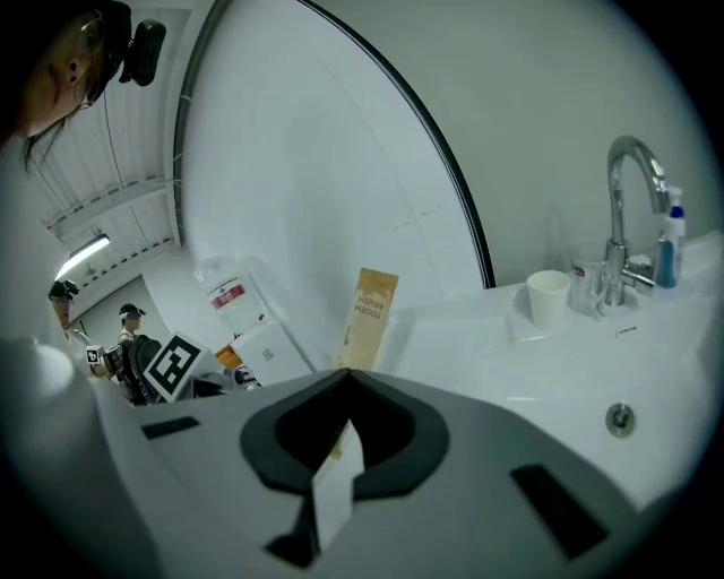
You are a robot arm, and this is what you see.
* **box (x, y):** (370, 317)
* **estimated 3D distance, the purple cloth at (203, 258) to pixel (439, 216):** not in frame
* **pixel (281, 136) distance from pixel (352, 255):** 447 millimetres
